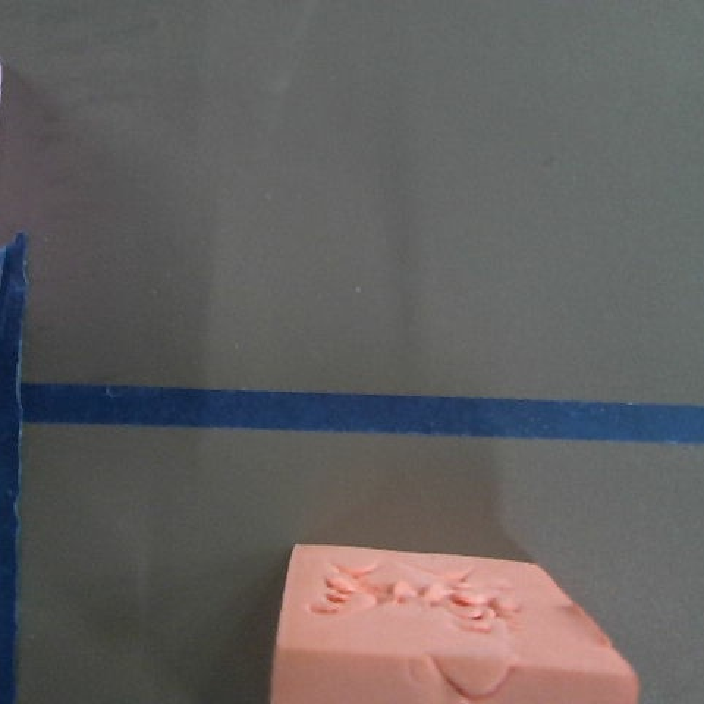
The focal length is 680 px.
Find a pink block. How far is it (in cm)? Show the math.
Pixel: (382, 627)
Edges: (279, 624), (594, 624)
Apparent size = 594 - 279 = 315 px
True size: about 6.1 cm
Depth = focal length * true size / apparent size = 680 * 6.1 / 315 = 13.2 cm
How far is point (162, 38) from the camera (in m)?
0.17
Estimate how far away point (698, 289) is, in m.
0.17
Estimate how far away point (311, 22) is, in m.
0.17
